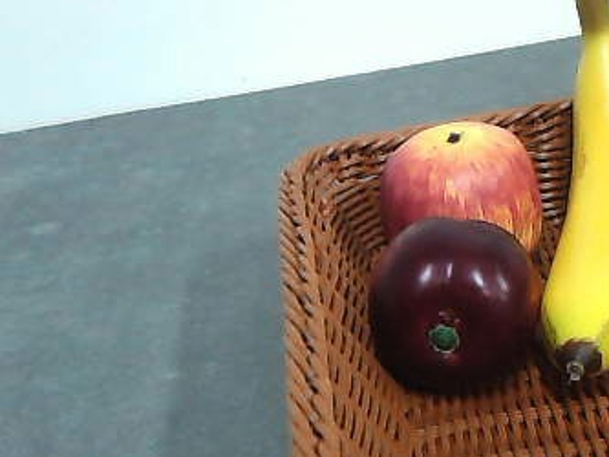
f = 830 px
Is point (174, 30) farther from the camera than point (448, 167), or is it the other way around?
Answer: point (174, 30)
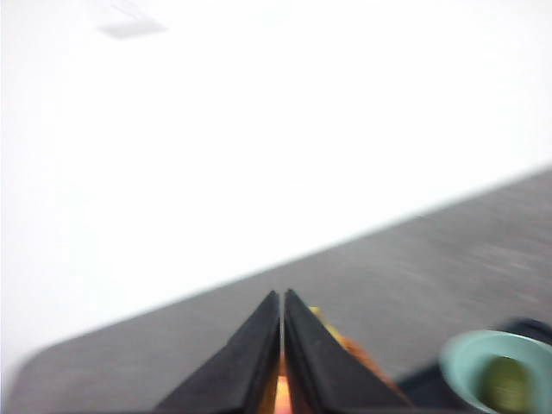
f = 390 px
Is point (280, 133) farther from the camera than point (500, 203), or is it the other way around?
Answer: point (500, 203)
